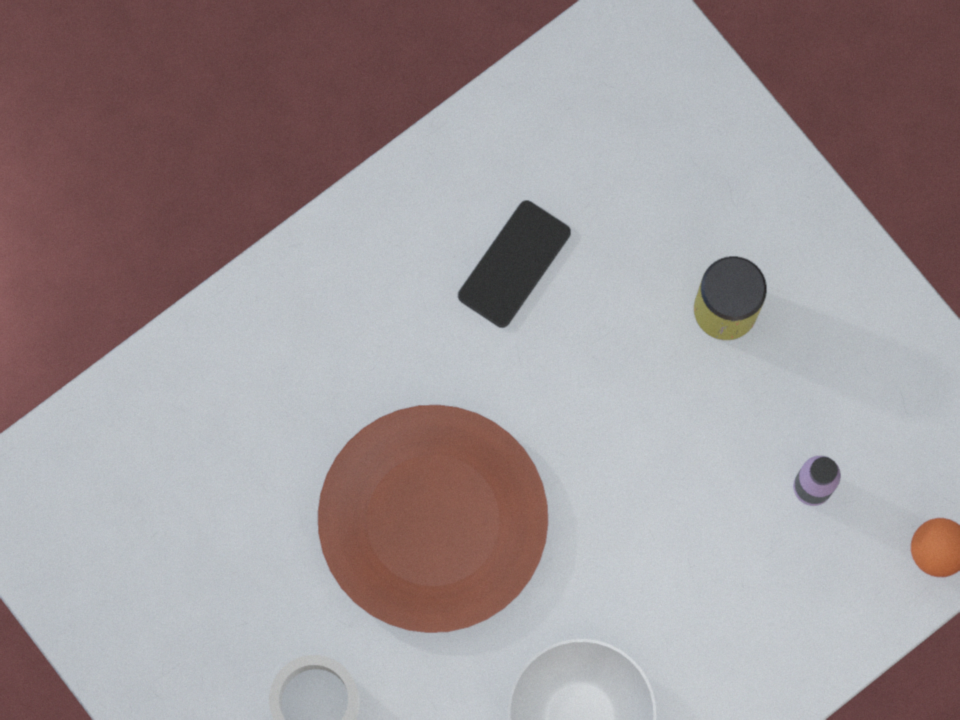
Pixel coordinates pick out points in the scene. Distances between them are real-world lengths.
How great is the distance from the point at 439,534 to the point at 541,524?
11.6cm

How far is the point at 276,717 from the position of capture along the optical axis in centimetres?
326.7

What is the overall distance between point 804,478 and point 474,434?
37.5 centimetres

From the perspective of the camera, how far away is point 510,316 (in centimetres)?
340.3

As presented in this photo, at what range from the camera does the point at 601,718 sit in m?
3.31

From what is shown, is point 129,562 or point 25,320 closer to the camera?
point 129,562

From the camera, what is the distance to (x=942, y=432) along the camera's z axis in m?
3.39

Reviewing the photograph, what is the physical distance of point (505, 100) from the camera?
346.6 cm

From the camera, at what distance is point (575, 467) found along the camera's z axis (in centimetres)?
337.6

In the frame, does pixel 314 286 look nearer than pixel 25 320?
Yes

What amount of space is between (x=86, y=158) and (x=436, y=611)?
1.27 meters

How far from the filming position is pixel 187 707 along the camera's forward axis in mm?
3316

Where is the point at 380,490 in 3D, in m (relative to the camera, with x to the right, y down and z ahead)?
(-0.112, 0.147, 3.365)

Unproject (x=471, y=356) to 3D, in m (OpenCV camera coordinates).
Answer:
(-0.010, -0.004, 3.402)

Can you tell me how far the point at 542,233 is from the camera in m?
3.42

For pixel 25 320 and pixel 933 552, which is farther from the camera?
pixel 25 320

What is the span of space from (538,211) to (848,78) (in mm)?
1081
